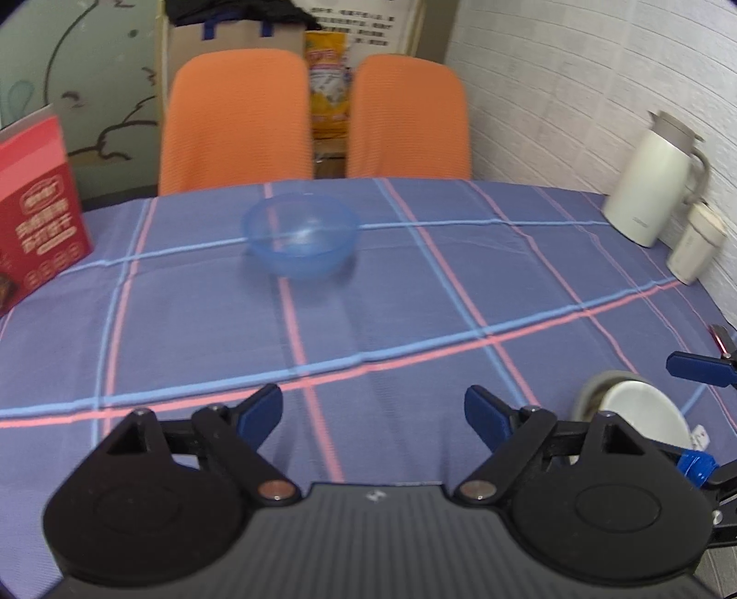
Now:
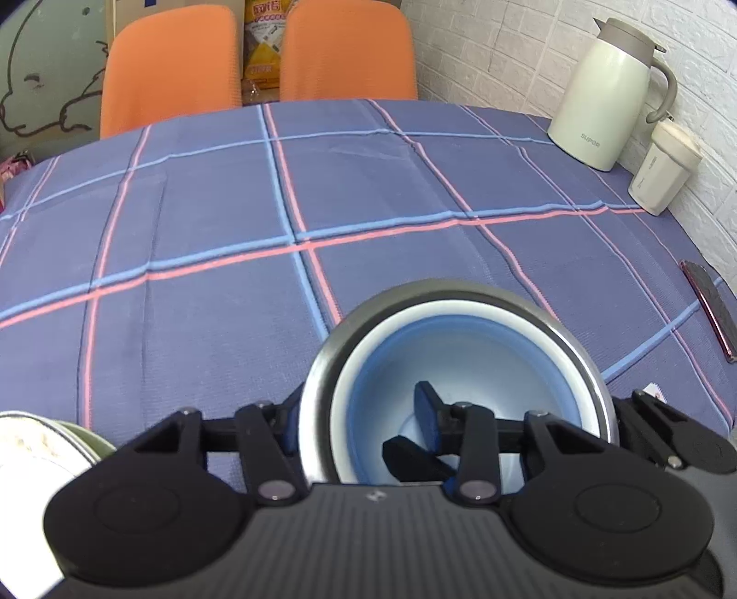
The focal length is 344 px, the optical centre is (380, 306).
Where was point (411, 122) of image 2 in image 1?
[510, 210]
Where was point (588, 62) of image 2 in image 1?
[641, 152]
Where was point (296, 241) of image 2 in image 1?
[483, 335]
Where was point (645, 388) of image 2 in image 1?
[695, 429]
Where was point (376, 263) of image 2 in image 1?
[541, 353]
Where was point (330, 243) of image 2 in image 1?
[507, 337]
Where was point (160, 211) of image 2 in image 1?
[341, 295]
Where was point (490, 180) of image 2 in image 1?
[583, 271]
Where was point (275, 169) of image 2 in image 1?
[433, 260]
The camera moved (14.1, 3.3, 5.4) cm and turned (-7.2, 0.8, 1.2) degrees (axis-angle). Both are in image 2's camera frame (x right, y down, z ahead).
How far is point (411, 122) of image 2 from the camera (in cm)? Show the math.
In image 1: (510, 210)
Lens distortion: too large to triangulate
Estimated depth ≈ 39.0 cm
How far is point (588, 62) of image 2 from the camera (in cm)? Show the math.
In image 1: (641, 152)
Lens distortion: too large to triangulate
Estimated depth ≈ 34.9 cm
